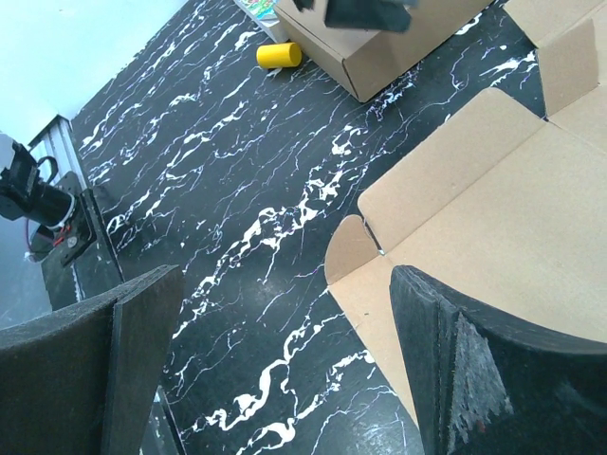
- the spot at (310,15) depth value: 44.1 cm
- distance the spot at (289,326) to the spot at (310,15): 35.8 cm
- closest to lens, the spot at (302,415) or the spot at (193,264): The spot at (302,415)
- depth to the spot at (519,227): 29.7 cm
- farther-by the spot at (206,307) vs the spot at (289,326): 5.5 cm
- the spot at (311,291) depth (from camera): 36.4 cm
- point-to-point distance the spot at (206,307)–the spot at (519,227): 31.7 cm
